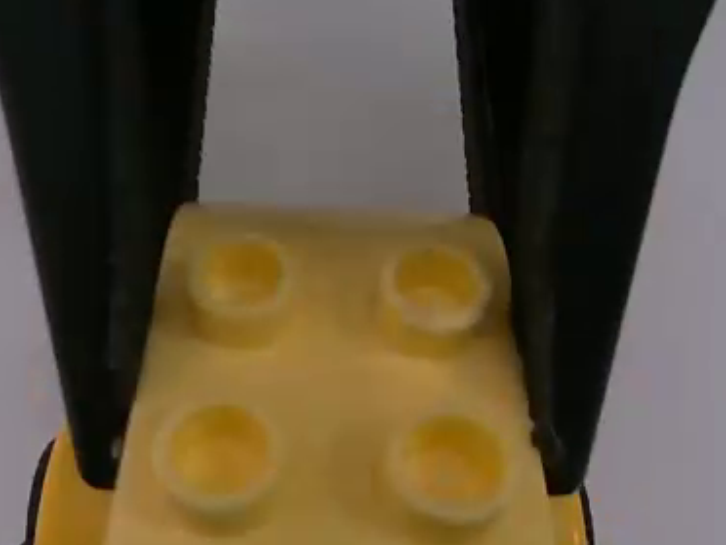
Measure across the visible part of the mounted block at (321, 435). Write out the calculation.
Physical size: about 3.3 cm
Edges: (129, 427), (530, 444)
Apparent size = sqrt((530 - 129)^2 + (444 - 427)^2) = 401 px
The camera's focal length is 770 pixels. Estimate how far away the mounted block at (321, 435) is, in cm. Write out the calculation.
Depth = focal length * physical size / apparent size = 770 * 3.3 / 401 = 6.3 cm
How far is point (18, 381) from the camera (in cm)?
12.3
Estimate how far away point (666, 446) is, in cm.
11.4
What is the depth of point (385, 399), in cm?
6.3
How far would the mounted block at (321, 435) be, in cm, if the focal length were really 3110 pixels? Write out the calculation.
Depth = focal length * physical size / apparent size = 3110 * 3.3 / 401 = 25.6 cm
